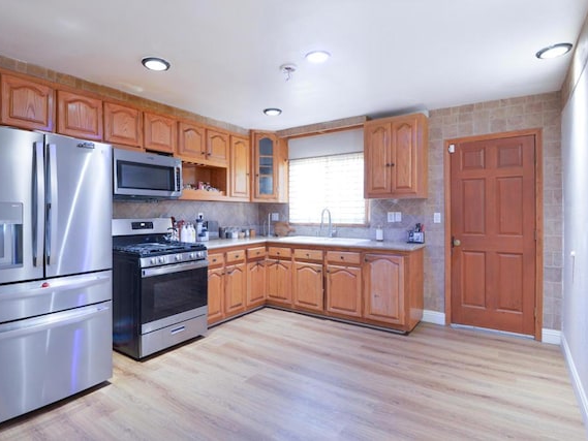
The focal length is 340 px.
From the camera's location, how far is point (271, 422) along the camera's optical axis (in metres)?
2.00

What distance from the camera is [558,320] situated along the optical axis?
10.6 feet

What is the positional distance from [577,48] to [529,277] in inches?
79.7

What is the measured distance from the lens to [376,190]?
3.82 m

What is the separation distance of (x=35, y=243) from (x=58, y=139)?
0.67 metres

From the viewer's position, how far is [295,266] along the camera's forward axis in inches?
160

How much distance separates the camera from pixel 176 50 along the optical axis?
2.36 m

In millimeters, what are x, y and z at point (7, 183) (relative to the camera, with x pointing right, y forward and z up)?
(-1651, 1911, 214)

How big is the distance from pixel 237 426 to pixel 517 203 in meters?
3.19

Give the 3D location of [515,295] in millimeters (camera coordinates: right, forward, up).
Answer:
(2175, 3430, -744)

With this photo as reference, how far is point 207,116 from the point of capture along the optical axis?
157 inches

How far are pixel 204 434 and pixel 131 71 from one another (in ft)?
8.70

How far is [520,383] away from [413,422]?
103 centimetres

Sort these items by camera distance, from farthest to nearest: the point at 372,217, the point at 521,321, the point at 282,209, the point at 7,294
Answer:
the point at 282,209 > the point at 372,217 > the point at 521,321 > the point at 7,294

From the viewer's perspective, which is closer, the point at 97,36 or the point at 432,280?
the point at 97,36

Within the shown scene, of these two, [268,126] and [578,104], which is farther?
[268,126]

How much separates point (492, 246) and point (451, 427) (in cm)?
212

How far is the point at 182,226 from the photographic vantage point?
3.79 meters

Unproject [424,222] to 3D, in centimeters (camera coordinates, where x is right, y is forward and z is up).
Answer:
(145, 385, -2)

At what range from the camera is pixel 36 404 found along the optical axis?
2.02m

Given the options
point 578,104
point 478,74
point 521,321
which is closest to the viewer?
point 578,104

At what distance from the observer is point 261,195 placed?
456 cm

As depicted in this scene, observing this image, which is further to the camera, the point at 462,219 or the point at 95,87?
the point at 462,219
